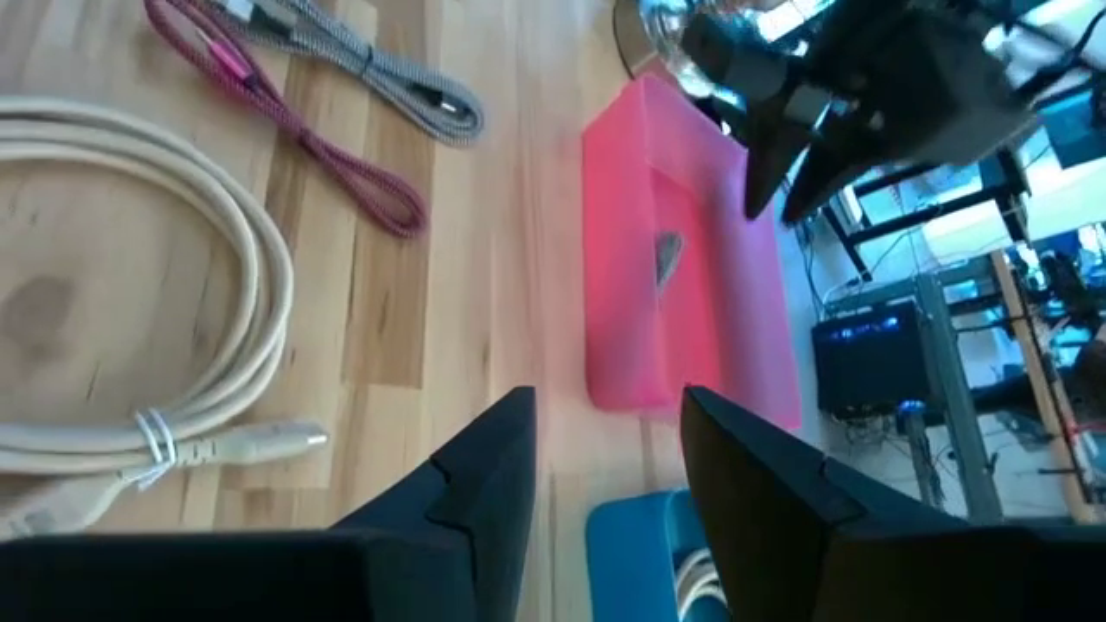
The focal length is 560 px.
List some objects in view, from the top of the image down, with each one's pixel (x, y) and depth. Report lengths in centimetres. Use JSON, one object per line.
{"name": "gray braided cable", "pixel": [444, 107], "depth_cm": 35.0}
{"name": "pink plastic bin", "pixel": [654, 163], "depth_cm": 51.3}
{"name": "white coiled cable", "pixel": [249, 353], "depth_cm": 22.6}
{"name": "black box", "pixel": [873, 360], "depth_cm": 264.7}
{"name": "blue plastic bin", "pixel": [635, 546], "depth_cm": 31.1}

